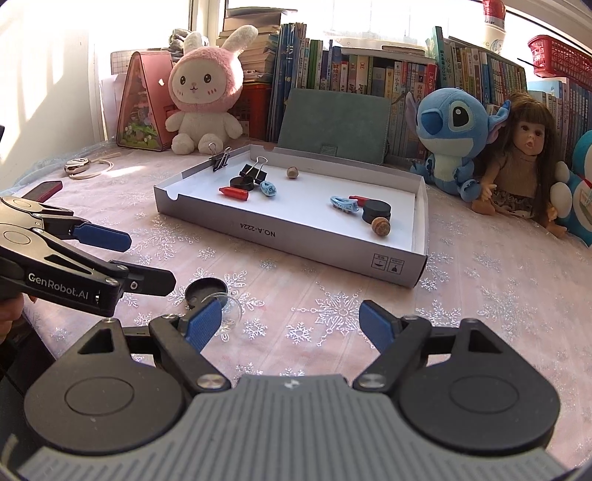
The estimated depth of the spot at x=420, y=250 from the camera is 23.1 cm.
The estimated depth of the spot at x=175, y=305 from the camera is 19.2 cm.
The estimated depth of the spot at x=293, y=168 from the camera is 40.9 cm.
The estimated depth of the spot at x=421, y=44 from the camera is 55.4 cm.
The estimated depth of the spot at x=495, y=94 from the camera is 41.7 cm.
The estimated depth of the spot at x=462, y=230 from the camera is 31.4 cm.
Seen from the camera, the spot at x=102, y=338 lies at a depth of 7.1 cm.
The distance separating the spot at x=495, y=94 and the spot at x=293, y=168 is roughly 48.4 cm.
